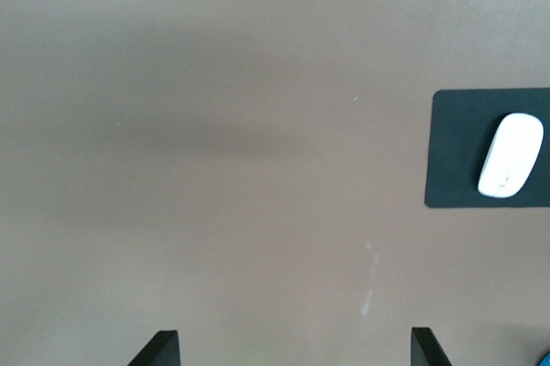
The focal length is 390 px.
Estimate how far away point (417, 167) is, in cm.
51.3
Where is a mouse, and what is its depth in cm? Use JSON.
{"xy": [515, 147], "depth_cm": 47.7}
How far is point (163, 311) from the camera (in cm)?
63.5
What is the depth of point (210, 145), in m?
0.510
